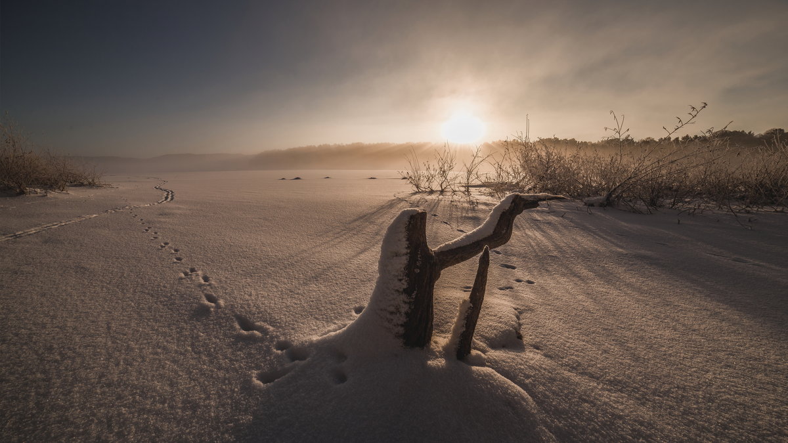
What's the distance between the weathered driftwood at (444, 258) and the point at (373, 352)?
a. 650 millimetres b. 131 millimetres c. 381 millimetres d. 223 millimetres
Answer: c. 381 millimetres
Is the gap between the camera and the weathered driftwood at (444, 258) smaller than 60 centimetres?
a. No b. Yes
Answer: a. No
